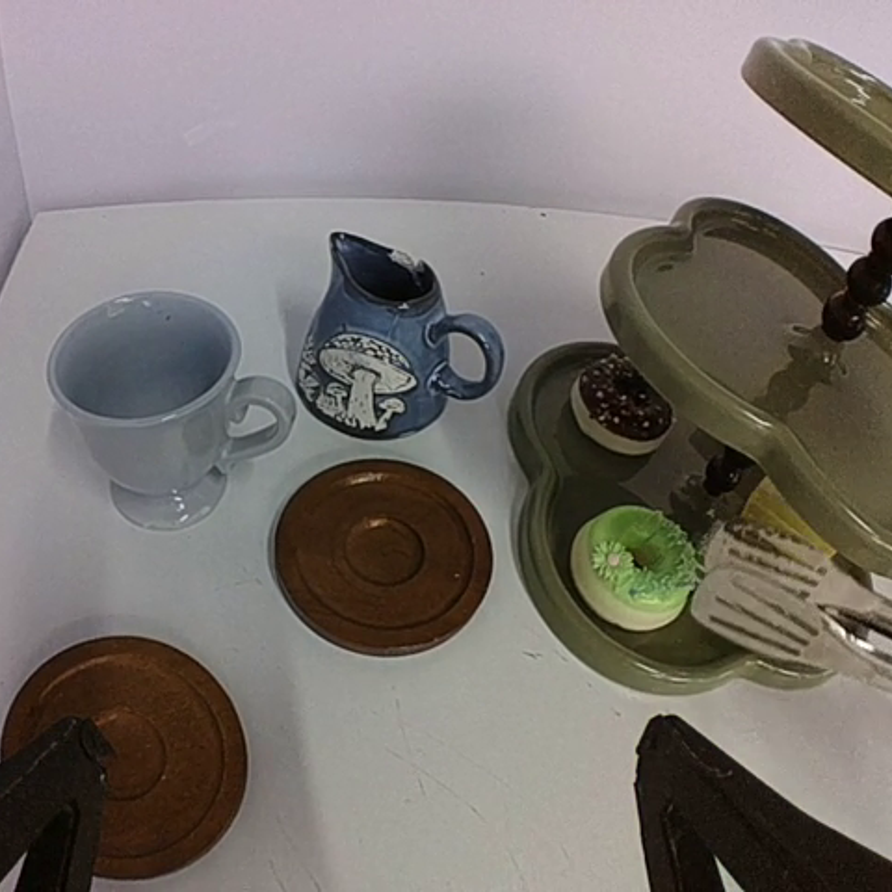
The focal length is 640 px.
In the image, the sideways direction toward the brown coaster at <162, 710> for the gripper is left.
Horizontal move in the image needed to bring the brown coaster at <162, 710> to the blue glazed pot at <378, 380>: right.
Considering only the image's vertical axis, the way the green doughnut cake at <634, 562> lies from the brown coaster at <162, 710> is up.
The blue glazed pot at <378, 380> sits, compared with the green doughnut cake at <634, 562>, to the left in the photo.
